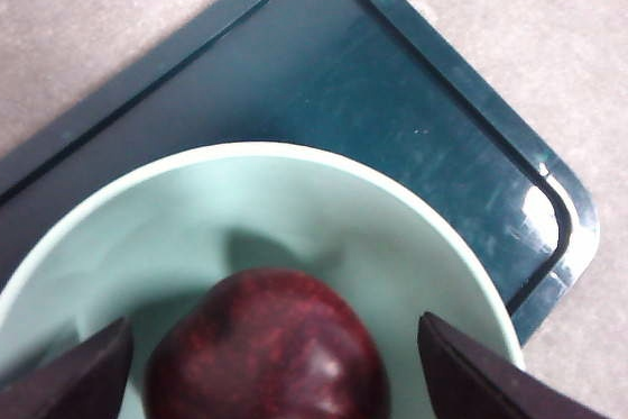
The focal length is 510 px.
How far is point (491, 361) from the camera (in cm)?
9.5
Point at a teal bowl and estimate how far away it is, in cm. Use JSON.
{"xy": [248, 196], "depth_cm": 14.2}
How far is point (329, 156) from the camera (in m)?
0.12
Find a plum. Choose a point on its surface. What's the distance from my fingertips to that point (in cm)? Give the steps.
Where the fingertips would meet: at (281, 330), depth ~ 12.3 cm
Plum: at (267, 379), depth ~ 10.6 cm
Ahead = object depth - fingertip depth = 10.6 - 12.3 = -1.7 cm
Right of the fingertips ~ -0.3 cm
Down from the fingertips ~ 0.6 cm
Total distance = sqrt(ahead**2 + right**2 + down**2) = sqrt((-1.7)**2 + (-0.3)**2 + 0.6**2) = 1.8 cm
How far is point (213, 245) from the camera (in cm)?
15.9
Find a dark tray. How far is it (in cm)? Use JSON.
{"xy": [381, 84], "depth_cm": 19.6}
